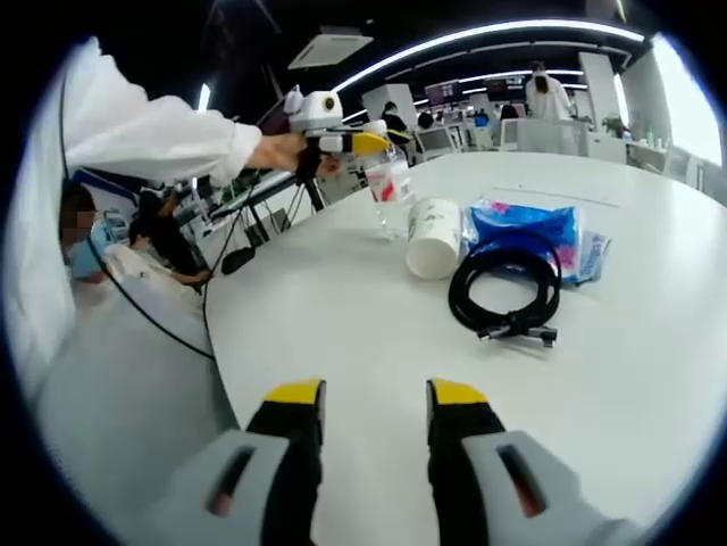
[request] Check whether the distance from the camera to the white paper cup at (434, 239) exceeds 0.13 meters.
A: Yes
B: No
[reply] A: Yes
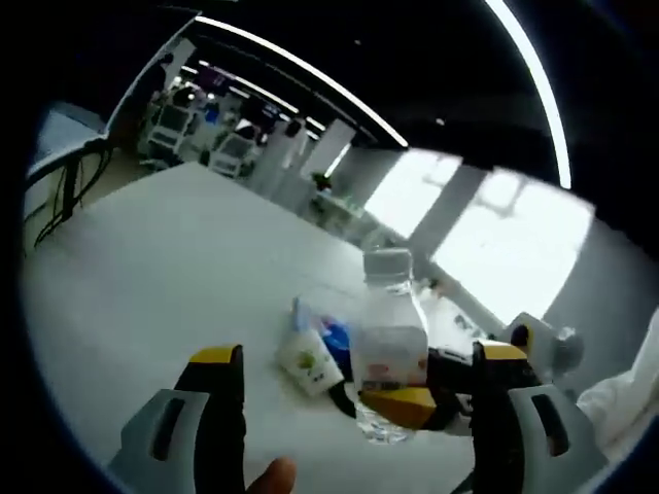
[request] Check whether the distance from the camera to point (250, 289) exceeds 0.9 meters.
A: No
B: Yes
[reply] A: No
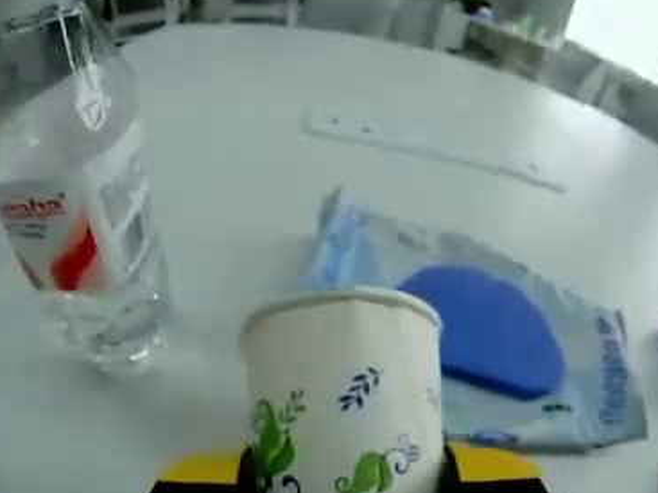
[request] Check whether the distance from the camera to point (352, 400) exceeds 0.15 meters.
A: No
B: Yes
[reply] A: No
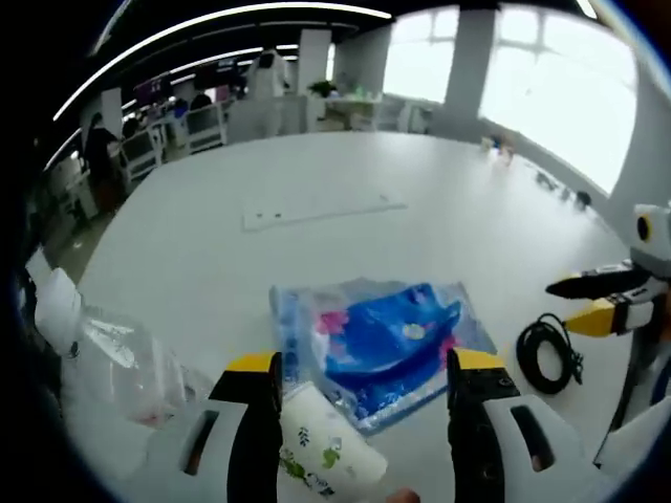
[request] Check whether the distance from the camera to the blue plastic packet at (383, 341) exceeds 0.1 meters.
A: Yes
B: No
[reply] A: Yes
